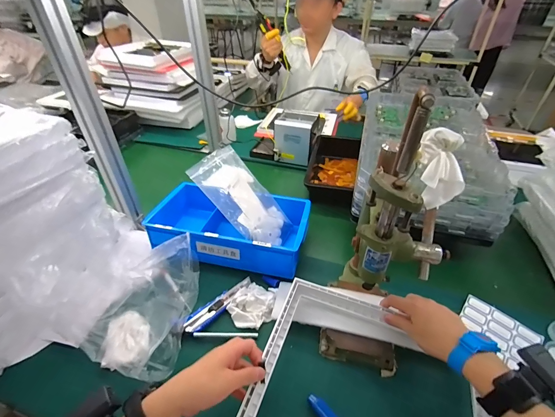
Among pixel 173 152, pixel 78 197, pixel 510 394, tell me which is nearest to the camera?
pixel 510 394

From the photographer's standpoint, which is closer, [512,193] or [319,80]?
[512,193]

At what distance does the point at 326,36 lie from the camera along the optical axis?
1.28 meters

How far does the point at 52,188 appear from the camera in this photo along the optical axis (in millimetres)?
520

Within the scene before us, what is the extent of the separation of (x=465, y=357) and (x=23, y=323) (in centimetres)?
69.9

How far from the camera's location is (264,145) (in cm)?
105.9

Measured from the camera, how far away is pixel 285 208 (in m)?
0.73

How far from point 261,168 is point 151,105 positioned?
474mm

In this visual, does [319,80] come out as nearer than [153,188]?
No

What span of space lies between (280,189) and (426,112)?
2.503 feet

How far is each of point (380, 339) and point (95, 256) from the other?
571mm

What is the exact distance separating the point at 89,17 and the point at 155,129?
0.63m

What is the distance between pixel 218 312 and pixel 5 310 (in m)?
0.35

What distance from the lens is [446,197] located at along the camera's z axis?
42.6 cm

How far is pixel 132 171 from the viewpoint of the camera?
102.1 centimetres

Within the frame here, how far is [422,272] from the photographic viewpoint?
432 mm

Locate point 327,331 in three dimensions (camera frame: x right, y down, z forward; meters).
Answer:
(0.088, 0.218, 0.520)

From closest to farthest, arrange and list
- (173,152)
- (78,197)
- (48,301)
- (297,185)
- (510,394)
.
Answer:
1. (510,394)
2. (48,301)
3. (78,197)
4. (297,185)
5. (173,152)

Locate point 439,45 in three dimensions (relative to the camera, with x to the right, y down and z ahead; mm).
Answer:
(1182, -1188, 2138)

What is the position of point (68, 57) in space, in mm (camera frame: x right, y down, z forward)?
(-374, -269, 522)

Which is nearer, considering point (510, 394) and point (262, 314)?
point (510, 394)

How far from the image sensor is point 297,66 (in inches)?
53.59

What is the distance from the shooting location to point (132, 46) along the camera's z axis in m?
1.16
